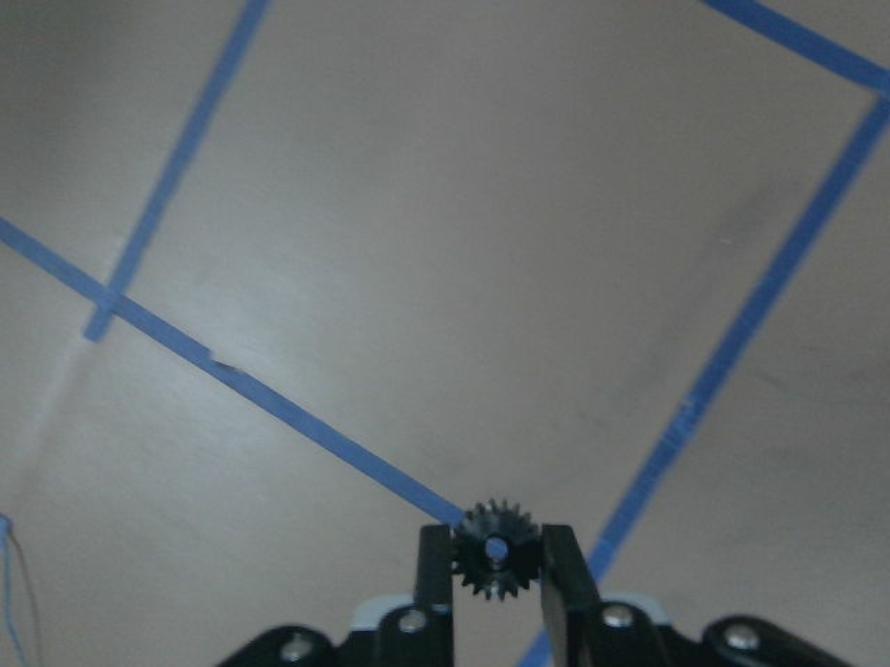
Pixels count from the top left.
1. I'd like to know the width of the small black bearing gear.
My estimate is 1.9 cm.
2. How far off is the small black bearing gear from whoever took this picture?
About 15.0 cm from the camera.
